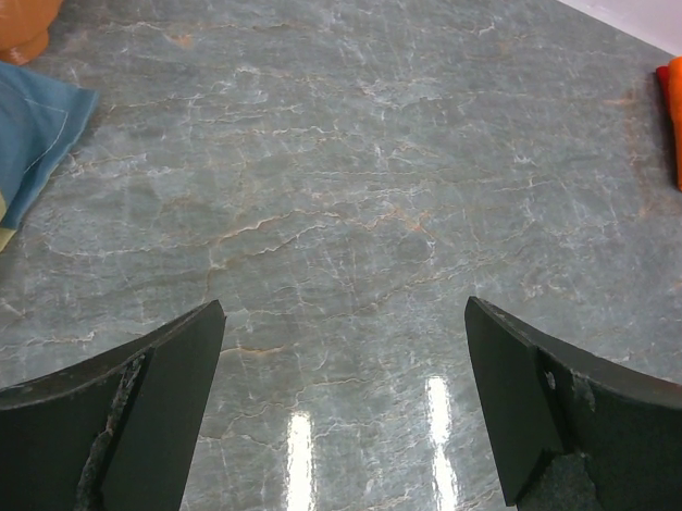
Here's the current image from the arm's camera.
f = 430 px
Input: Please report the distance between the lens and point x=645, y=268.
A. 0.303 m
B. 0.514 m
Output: B. 0.514 m
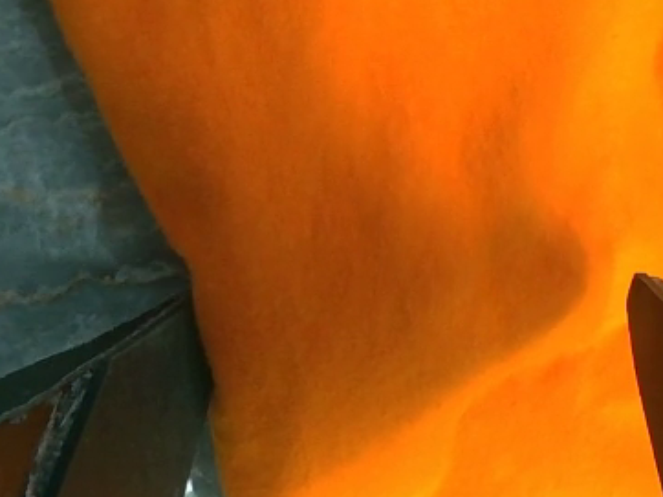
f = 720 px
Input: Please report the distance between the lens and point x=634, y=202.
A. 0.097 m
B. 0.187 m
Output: B. 0.187 m
